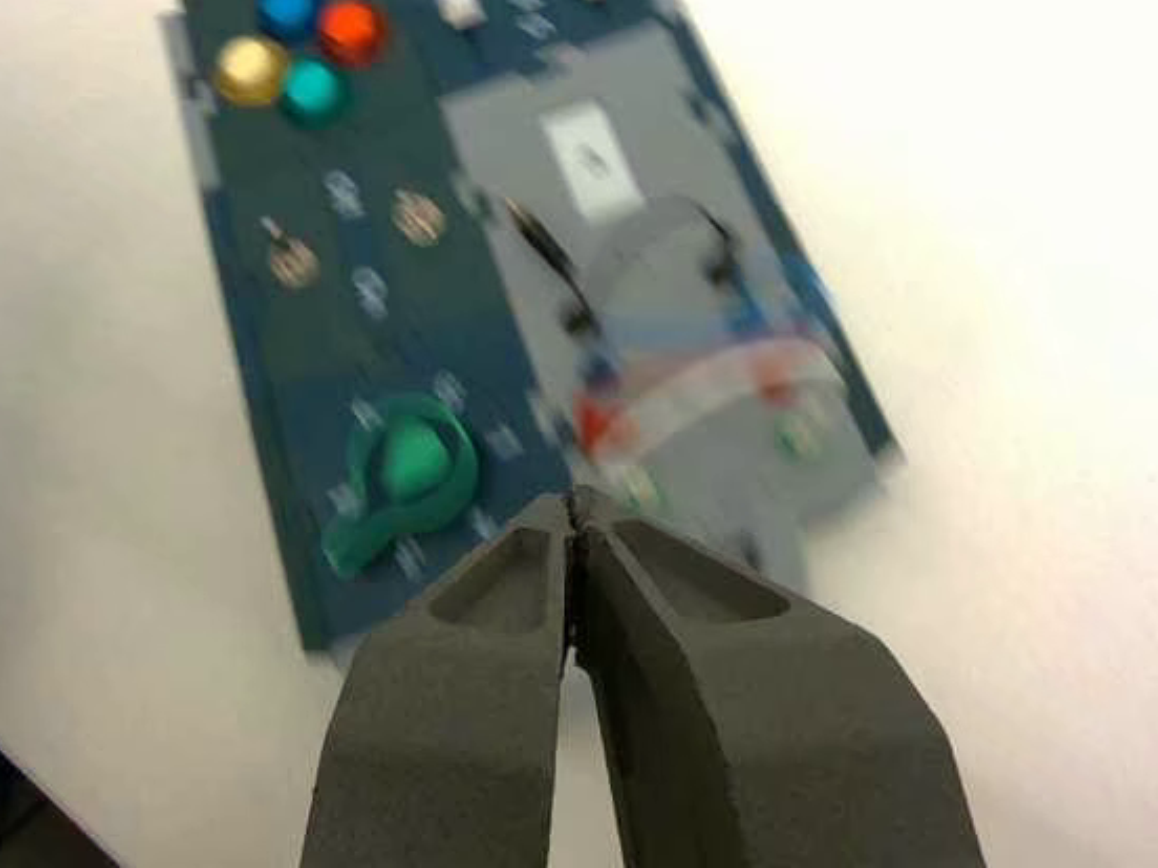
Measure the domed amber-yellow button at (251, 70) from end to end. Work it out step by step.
Real size ~ 3.2 cm
Endpoints: (251, 36), (251, 105)
Apparent size = 105 - 36 = 69 px
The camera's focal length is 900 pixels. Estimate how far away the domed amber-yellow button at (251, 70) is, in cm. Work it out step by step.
Distance = focal length * real size / apparent size = 900 * 3.2 / 69 = 41.7 cm
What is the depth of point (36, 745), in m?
0.398
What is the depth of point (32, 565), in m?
0.425
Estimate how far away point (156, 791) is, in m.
0.384
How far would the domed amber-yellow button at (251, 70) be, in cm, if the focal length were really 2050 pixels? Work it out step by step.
Distance = focal length * real size / apparent size = 2050 * 3.2 / 69 = 95.1 cm
